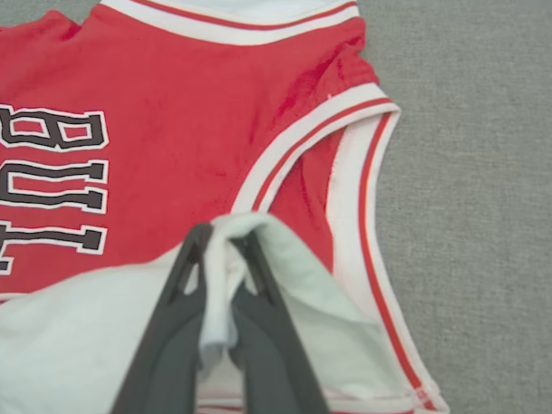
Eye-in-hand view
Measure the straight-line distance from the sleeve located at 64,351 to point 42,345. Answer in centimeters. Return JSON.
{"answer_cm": 0.7}

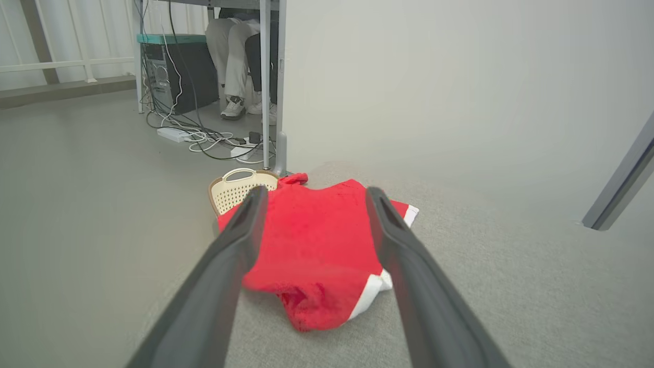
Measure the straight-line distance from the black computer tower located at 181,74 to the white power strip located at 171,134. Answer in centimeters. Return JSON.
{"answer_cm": 46.6}

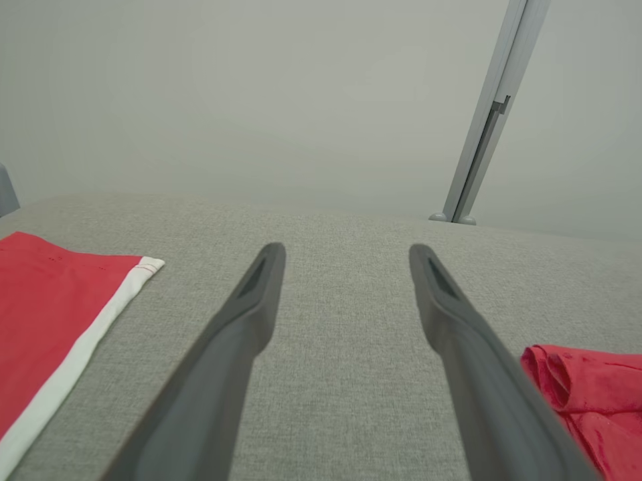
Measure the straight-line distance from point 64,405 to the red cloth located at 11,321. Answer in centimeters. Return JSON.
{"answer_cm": 8.4}

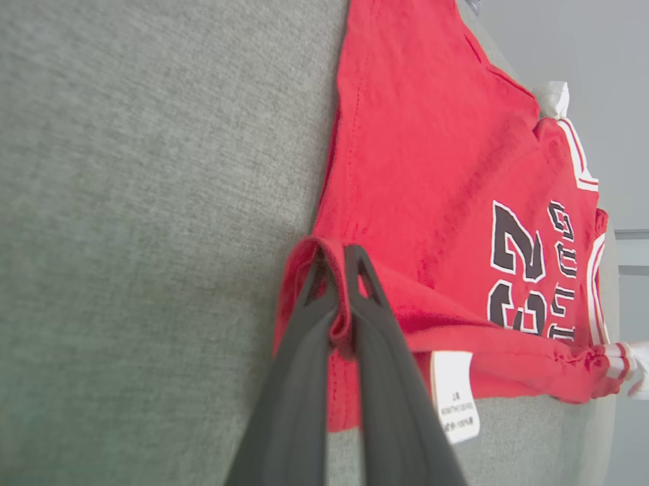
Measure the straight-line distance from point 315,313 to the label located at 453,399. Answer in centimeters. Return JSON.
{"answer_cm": 8.0}

